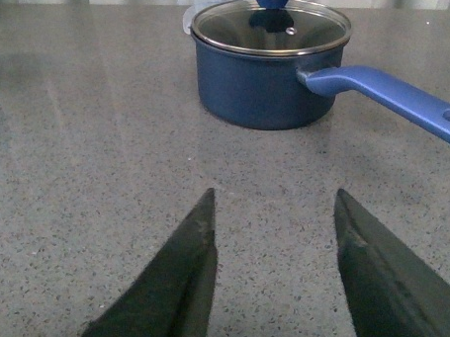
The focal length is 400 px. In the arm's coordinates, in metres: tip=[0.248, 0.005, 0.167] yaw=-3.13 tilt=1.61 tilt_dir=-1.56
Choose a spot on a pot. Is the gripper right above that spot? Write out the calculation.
Pot: at (269, 75)
Going straight down, the gripper lands: below the picture
Offset right in the picture ≈ 0.019 m
Offset up in the picture ≈ 0.256 m
Picture right, in the arm's axes = (cos(yaw), sin(yaw)) = (cos(-3.13), sin(-3.13)) = (-1.000, -0.012)
Picture up, in the arm's axes = (-sin(yaw), cos(yaw)) = (0.012, -1.000)
Move = offset right × picture right + offset up × picture up = 0.019 × (-1.000, -0.012) + 0.256 × (0.012, -1.000) = (-0.016, -0.256) m
Goal = tip + move = (0.248, 0.005) + (-0.016, -0.256) = (0.232, -0.251) m
Length of the move = √((-0.016)² + (-0.256)²) = 0.256 m
Lined up (within 0.02 m)? 0.256 ≥ 0.02, so no
